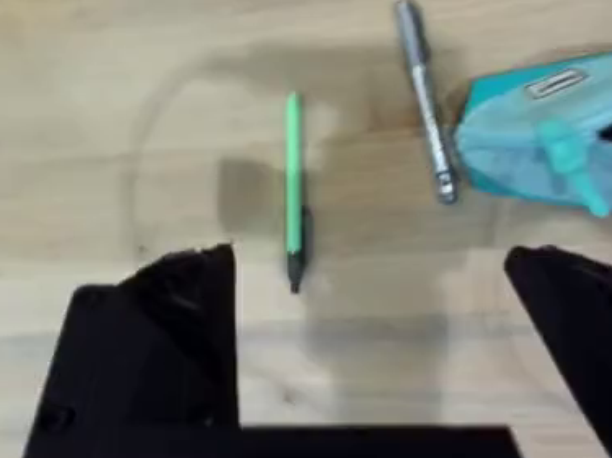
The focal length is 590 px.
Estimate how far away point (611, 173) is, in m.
0.33
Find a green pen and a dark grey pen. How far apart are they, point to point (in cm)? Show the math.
Green pen: at (296, 140), depth ≈ 41.8 cm
Dark grey pen: at (408, 13), depth ≈ 39.4 cm
Difference in the image plane ≈ 10.9 cm
Depth difference = 41.8 - 39.4 = 2.4 cm
Distance = sqrt(difference in the image plane^2 + depth difference^2) = sqrt(10.9^2 + 2.4^2) = 11.2 cm
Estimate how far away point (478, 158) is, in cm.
37.4
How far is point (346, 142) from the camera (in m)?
0.42
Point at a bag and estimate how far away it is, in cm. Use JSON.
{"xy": [554, 129], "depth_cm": 31.2}
